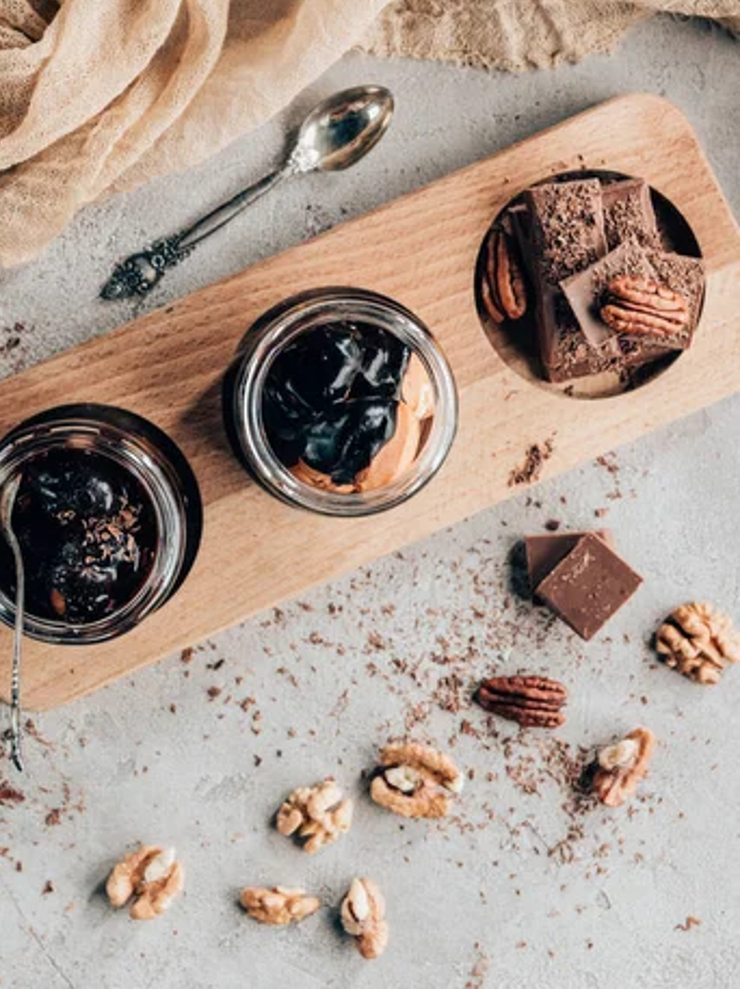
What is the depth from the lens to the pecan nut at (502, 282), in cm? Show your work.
Edges: (491, 228), (514, 322)
Actual size parallel to the image plane ≈ 3.2 cm
Apparent size = sqrt((514 - 491)^2 + (322 - 228)^2) = 97 px
Focal length ≈ 2320 px
Depth = focal length * actual size / apparent size = 2320 * 3.2 / 97 = 76.5 cm
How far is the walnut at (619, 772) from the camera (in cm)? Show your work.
Edges: (646, 728), (601, 804)
Actual size parallel to the image plane ≈ 3.1 cm
Apparent size = sqrt((646 - 601)^2 + (804 - 728)^2) = 88 px
Depth = focal length * actual size / apparent size = 2320 * 3.1 / 88 = 81.7 cm
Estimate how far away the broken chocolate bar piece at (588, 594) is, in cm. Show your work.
Edges: (617, 554), (559, 618)
Actual size parallel to the image plane ≈ 3.0 cm
Apparent size = sqrt((617 - 559)^2 + (618 - 554)^2) = 86 px
Depth = focal length * actual size / apparent size = 2320 * 3.0 / 86 = 80.9 cm
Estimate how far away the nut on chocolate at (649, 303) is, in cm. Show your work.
Edges: (601, 306), (689, 319)
Actual size parallel to the image plane ≈ 2.9 cm
Apparent size = sqrt((689 - 601)^2 + (319 - 306)^2) = 89 px
Depth = focal length * actual size / apparent size = 2320 * 2.9 / 89 = 75.6 cm
